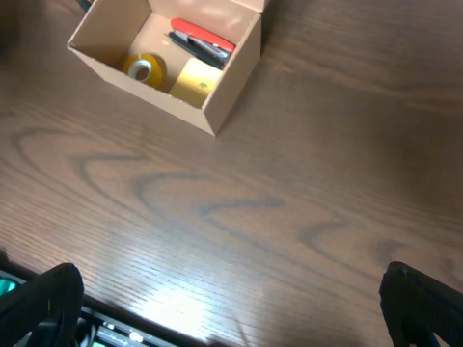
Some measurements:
Input: Along the approach direction, how far must the gripper still advance to reach the tape roll? Use centimeters. A rough figure will do. Answer in a sentence.
Output: The fingertips would come level with the tape roll after a forward move of 41 cm.
Input: How far does the yellow highlighter @ x=196, y=82 sit to either side of the jaws? Use centimeters. A rough figure will do. Answer in a sentence.
Output: Centering the tool tip on the yellow highlighter @ x=196, y=82 calls for a sideways translation of 5 cm to the left.
Input: how far is the tape roll off the gripper centerline, left or right? Use centimeters. A rough figure will do. Answer in a sentence.
Output: Centering the tool tip on the tape roll calls for a sideways translation of 13 cm to the left.
